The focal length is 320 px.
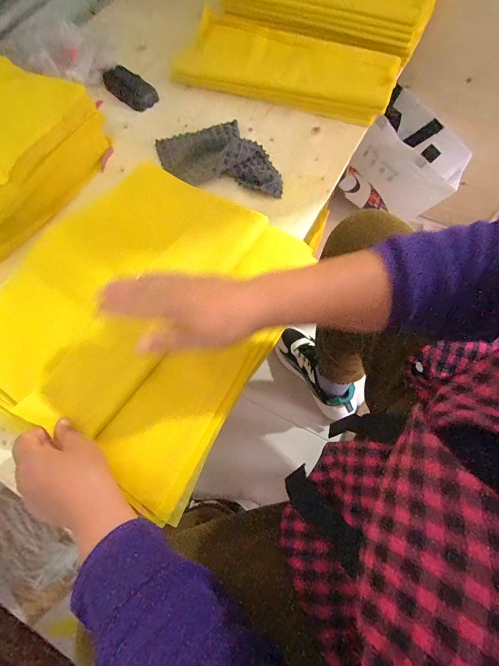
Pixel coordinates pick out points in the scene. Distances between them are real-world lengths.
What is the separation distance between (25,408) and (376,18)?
0.795 metres

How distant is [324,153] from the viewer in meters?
0.517

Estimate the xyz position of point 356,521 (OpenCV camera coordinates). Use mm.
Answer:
(91, 160, 274)

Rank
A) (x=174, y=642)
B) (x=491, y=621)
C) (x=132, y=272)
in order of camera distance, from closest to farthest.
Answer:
(x=491, y=621) < (x=174, y=642) < (x=132, y=272)

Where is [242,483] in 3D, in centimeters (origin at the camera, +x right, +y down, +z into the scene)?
(-1.7, 33.8, 72.5)

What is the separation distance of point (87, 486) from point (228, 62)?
27.10 inches

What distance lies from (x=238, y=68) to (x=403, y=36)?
0.288 meters

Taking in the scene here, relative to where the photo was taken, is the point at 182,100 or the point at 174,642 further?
the point at 182,100

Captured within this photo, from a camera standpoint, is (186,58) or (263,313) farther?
(186,58)

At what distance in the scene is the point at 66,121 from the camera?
461 millimetres

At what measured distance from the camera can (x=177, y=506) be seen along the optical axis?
1.074ft

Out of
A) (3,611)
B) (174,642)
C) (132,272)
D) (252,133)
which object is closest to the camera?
(174,642)

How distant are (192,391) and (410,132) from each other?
33.65 inches

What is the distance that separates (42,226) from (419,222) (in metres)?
0.985

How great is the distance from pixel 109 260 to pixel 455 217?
0.988m

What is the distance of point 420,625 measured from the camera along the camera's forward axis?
0.526 ft

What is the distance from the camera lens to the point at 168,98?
0.583 m

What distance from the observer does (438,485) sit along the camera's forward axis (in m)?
0.179

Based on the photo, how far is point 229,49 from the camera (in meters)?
0.575

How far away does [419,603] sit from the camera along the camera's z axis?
166mm

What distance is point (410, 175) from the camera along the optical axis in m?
0.766

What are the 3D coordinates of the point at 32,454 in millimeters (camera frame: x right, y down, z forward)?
(-205, 115, 305)
